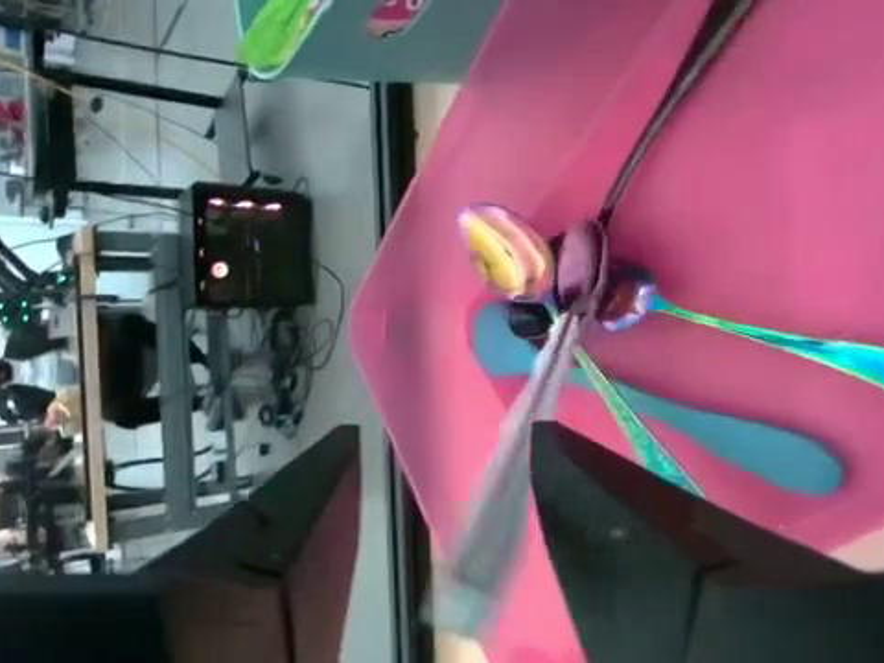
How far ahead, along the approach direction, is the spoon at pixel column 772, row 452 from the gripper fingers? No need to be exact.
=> 0.08 m
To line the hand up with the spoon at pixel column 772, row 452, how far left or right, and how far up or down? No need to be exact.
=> 0.12 m right / 0.05 m down
